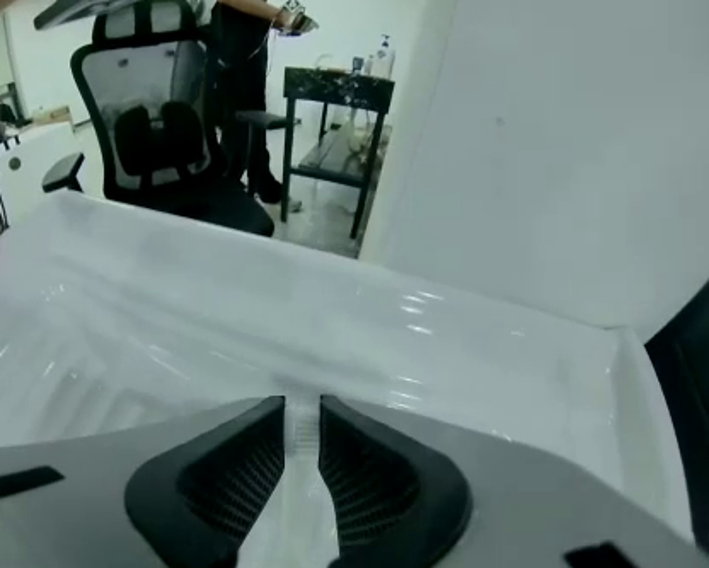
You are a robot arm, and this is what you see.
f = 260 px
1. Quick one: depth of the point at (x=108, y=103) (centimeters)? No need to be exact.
roughly 45 cm
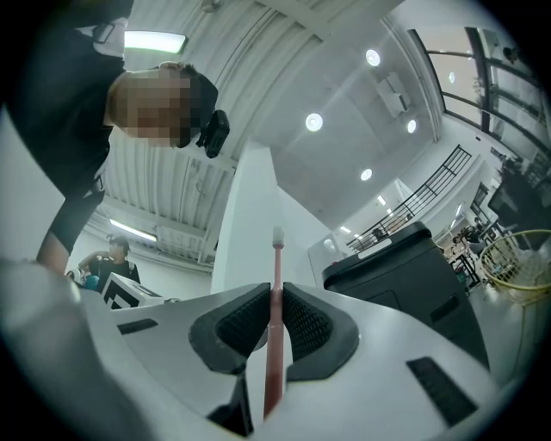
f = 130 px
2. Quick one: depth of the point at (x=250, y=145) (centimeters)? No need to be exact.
roughly 106 cm
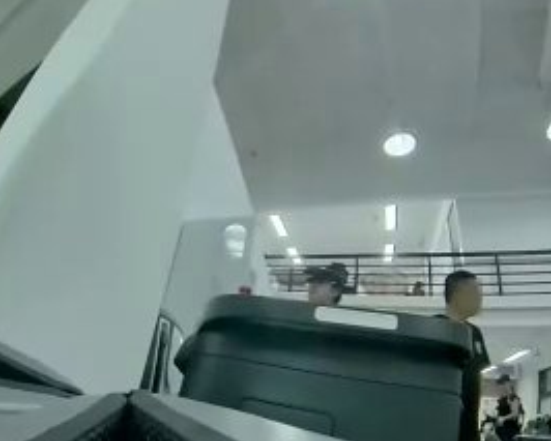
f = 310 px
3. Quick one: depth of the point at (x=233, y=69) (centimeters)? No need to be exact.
roughly 429 cm
